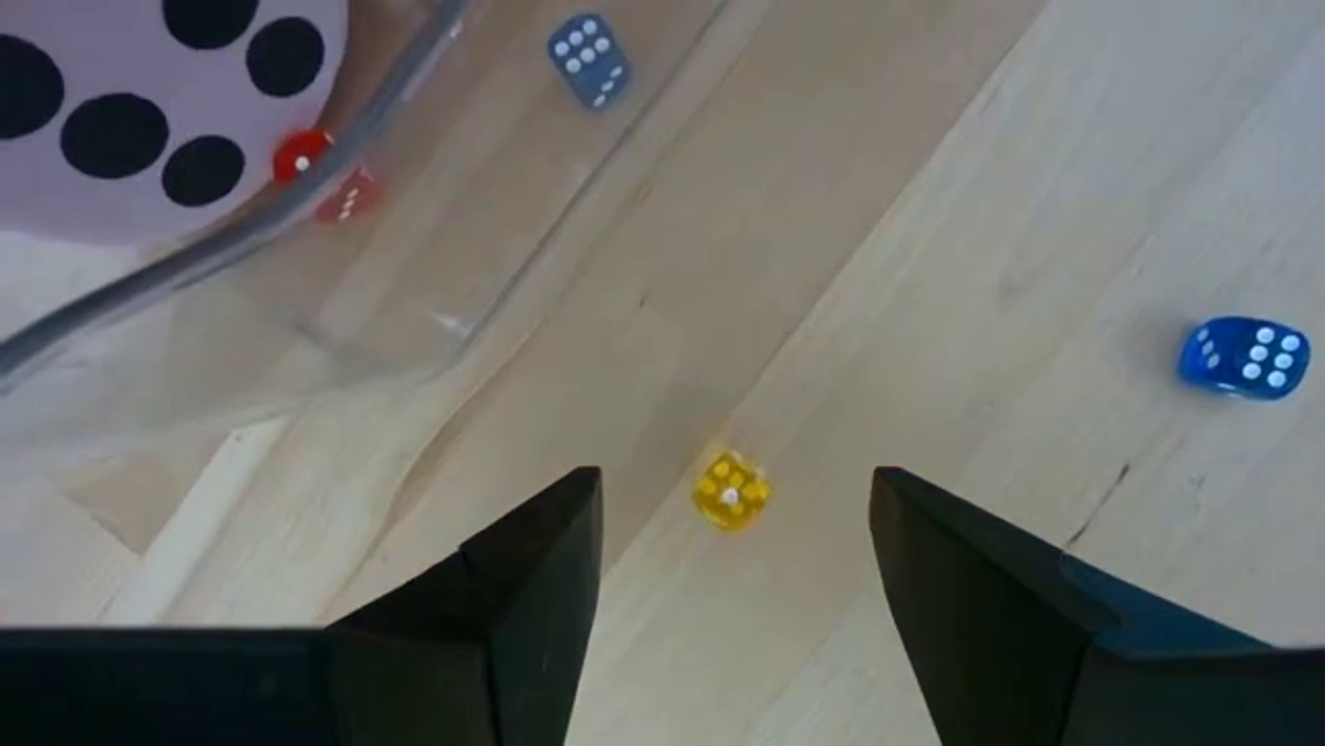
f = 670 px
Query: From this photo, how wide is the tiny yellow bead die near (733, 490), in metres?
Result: About 0.015 m
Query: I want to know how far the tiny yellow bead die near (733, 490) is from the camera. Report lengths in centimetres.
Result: About 14.3 cm
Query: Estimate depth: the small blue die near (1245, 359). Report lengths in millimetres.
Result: About 130 mm
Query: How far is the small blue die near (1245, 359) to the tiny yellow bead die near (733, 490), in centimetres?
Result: About 10.4 cm
